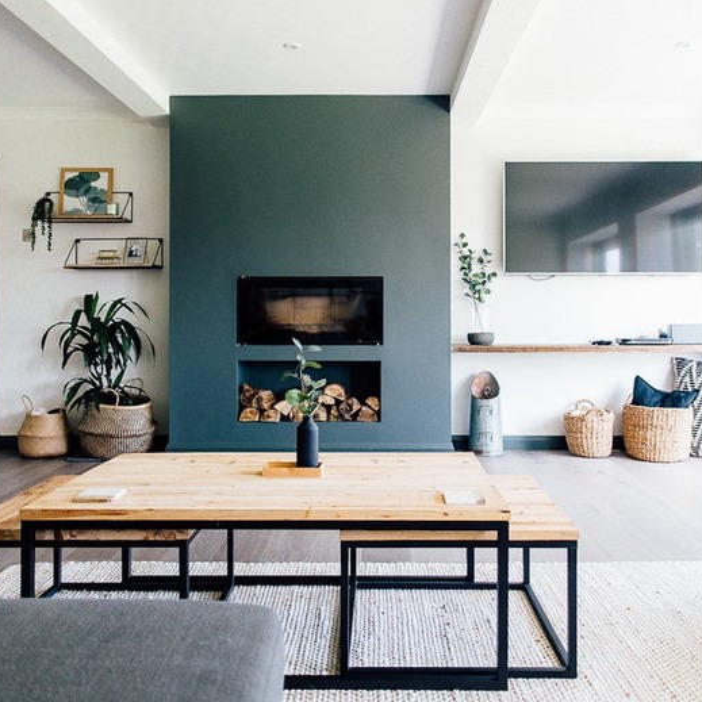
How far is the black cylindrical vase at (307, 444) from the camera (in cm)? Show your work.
Opposite edges: (307, 414), (307, 468)
Physical size: about 16.8 cm
Apparent size = 468 - 414 = 54 px
Focal length: about 590 px
Depth = focal length * physical size / apparent size = 590 * 16.8 / 54 = 183.6 cm
